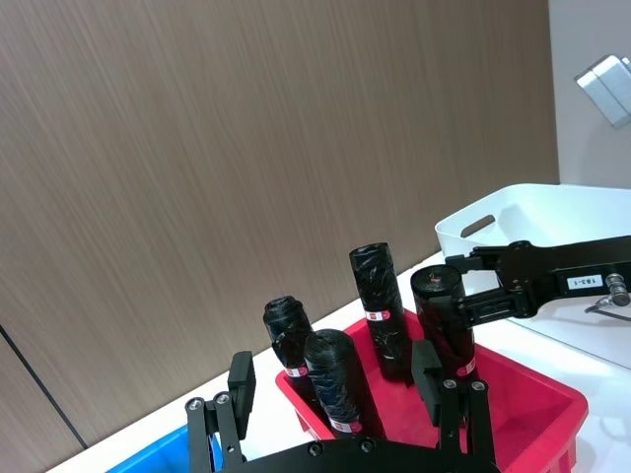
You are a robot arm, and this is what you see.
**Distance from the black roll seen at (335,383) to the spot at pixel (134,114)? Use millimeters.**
392 millimeters

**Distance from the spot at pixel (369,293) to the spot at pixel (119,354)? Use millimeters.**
342 millimeters

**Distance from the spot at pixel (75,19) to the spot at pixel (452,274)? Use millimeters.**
482 millimeters

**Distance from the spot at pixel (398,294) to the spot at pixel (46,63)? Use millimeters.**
469 millimeters

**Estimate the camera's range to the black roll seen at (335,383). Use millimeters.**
293 millimeters

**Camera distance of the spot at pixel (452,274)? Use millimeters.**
342 millimeters

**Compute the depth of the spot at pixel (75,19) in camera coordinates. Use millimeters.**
427 millimeters

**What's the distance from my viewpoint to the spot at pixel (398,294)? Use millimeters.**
447 millimeters

